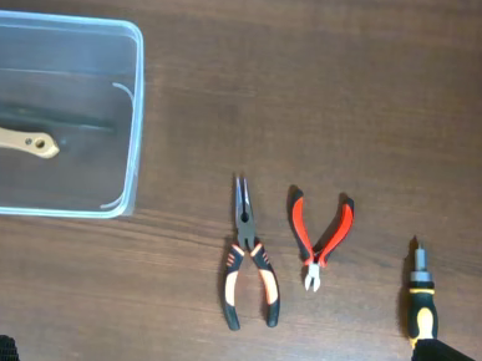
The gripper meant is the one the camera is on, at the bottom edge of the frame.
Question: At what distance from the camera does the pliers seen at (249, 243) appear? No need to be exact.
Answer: Approximately 444 millimeters.

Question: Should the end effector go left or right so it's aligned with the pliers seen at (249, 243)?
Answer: Right.

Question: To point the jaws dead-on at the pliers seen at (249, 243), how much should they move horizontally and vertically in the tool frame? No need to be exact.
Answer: Right: 36 millimeters, then down: 146 millimeters.

